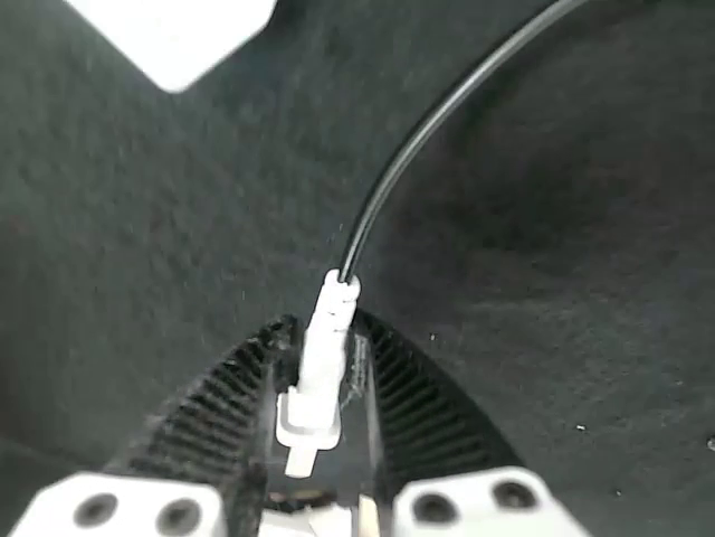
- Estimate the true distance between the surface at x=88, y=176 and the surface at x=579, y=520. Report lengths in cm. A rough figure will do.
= 25
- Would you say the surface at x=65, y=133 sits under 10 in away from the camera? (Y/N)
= Y
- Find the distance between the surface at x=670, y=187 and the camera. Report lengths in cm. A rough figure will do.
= 13
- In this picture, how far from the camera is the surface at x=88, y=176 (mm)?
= 143
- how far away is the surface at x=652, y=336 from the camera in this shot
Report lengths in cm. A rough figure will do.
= 16
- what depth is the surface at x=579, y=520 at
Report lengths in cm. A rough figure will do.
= 24
